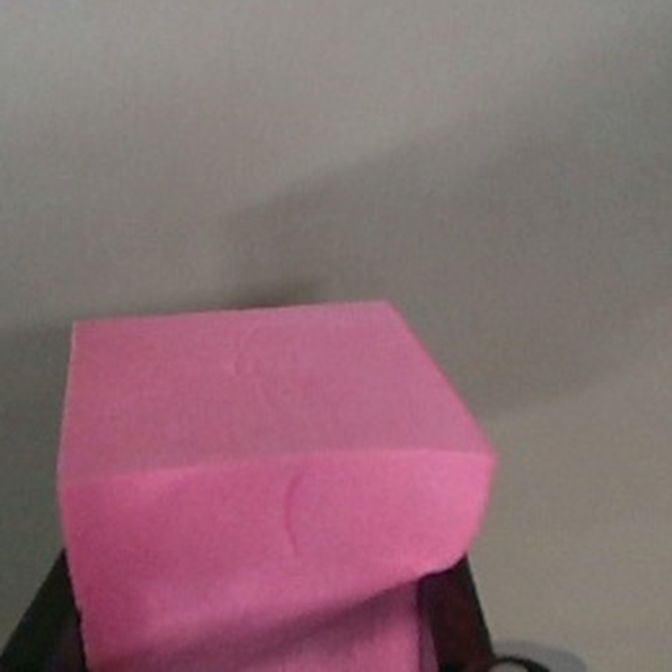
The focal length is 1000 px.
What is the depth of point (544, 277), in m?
0.25
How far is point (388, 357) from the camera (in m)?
0.16
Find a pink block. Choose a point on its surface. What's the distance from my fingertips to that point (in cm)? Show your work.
Where the fingertips would meet: pixel (262, 585), depth ≈ 16.4 cm
Pink block: pixel (275, 463), depth ≈ 12.6 cm
Forward = object depth - fingertip depth = 12.6 - 16.4 = -3.8 cm
Right of the fingertips ≈ 0.4 cm
Down from the fingertips ≈ -2.9 cm
Distance = √(forward² + right² + down²) = √((-3.8)² + 0.4² + (-2.9)²) = 4.8 cm
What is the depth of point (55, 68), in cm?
21.5
